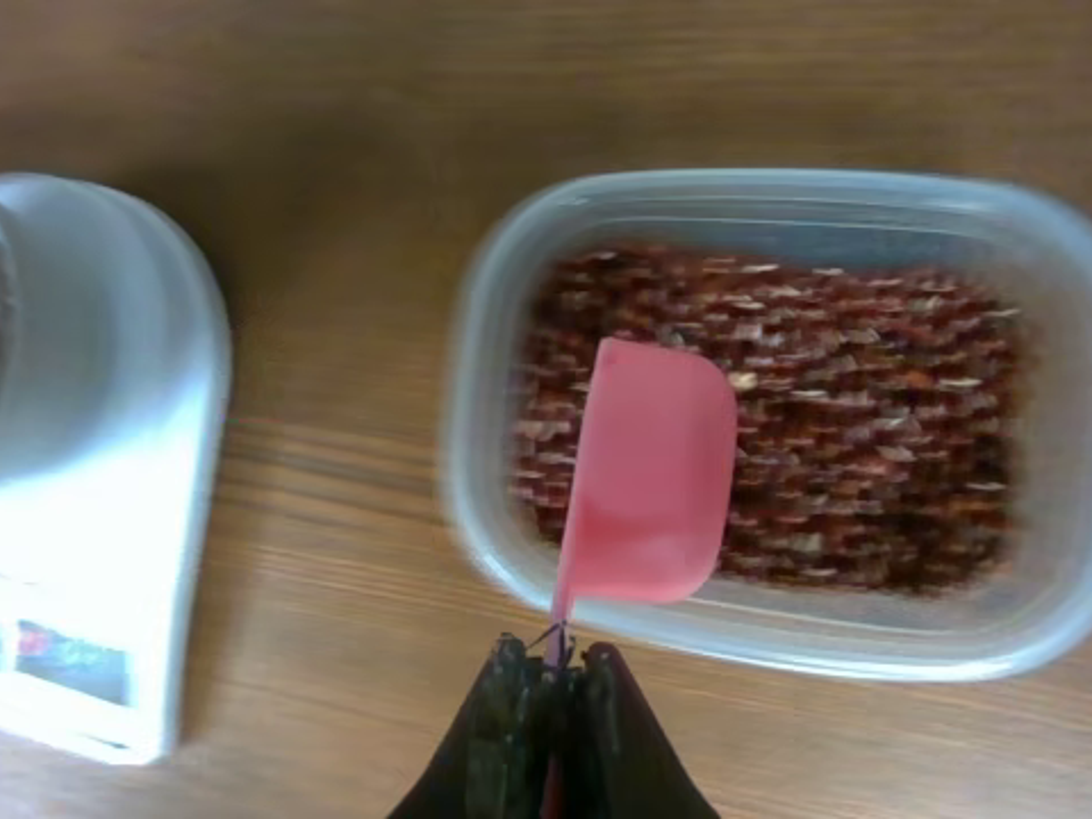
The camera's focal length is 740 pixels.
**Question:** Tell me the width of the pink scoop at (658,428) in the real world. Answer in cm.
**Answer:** I'd estimate 2.6 cm.

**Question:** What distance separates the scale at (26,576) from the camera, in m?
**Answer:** 0.294 m.

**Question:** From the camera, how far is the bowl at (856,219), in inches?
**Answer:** It's about 7.2 in away.

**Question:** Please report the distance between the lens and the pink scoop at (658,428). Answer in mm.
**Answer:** 122 mm or so.

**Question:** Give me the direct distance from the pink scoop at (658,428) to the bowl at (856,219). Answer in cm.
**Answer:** Close to 9.6 cm.

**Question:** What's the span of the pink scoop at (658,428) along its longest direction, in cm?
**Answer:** close to 4.2 cm

